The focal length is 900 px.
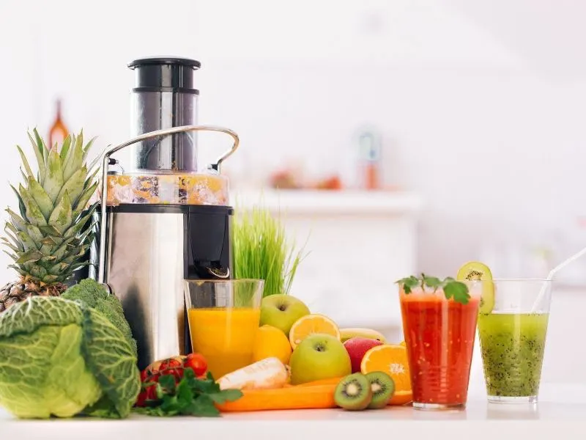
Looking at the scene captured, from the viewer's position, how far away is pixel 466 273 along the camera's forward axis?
49.4 inches

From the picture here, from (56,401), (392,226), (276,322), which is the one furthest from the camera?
(392,226)

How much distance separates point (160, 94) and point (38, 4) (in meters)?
4.28

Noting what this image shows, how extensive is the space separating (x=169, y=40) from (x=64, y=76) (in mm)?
673

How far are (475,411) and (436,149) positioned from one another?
4419 millimetres

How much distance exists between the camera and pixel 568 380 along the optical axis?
4145mm

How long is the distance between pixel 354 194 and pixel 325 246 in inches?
13.9

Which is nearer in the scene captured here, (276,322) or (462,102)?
(276,322)

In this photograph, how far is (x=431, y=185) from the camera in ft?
17.9

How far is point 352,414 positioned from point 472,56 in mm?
4616

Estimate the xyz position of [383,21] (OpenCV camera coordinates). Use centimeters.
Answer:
(54, -119, 541)

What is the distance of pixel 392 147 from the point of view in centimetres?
544

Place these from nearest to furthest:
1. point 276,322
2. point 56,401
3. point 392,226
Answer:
point 56,401 < point 276,322 < point 392,226

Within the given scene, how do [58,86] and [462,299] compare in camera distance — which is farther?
[58,86]

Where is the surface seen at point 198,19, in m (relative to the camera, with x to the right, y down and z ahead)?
(-0.57, -1.21, 5.44)

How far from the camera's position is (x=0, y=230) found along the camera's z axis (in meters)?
3.89

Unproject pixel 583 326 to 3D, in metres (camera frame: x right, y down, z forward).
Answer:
(1.52, 0.56, 4.72)

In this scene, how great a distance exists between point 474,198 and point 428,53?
0.93 meters

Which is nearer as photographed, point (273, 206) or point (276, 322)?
point (276, 322)

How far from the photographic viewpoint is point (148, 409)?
1108mm

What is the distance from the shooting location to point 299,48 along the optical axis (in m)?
5.42

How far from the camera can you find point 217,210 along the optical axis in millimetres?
1450

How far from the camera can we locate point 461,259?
5.50 m
